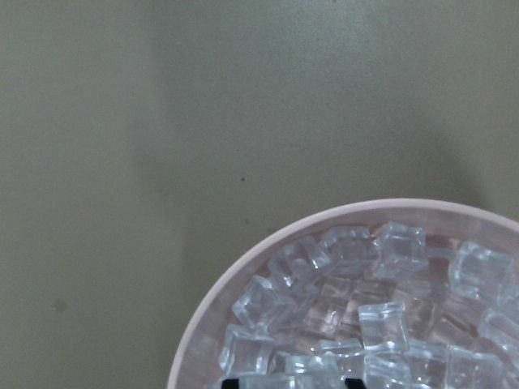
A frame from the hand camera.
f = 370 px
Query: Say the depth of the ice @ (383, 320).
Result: ~202 millimeters.
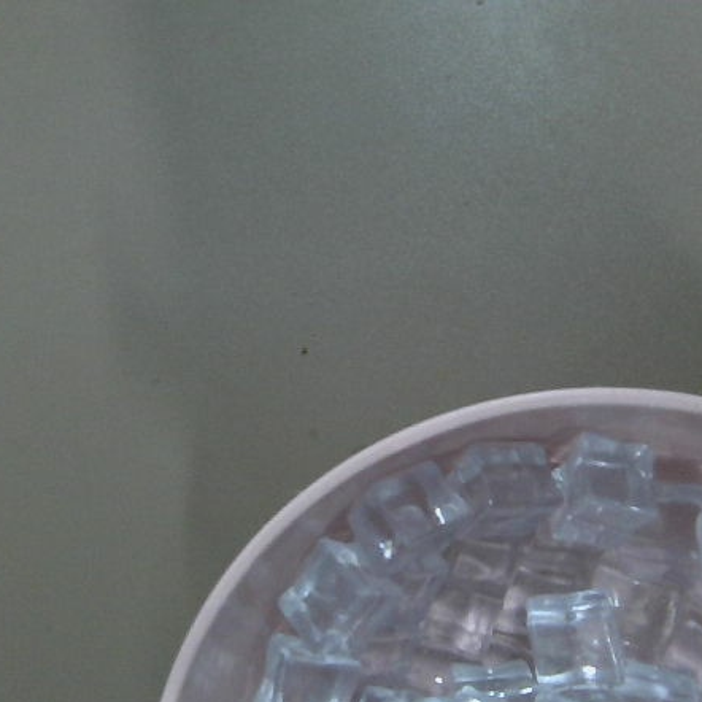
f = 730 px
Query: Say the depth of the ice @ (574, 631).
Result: ~203 millimeters.
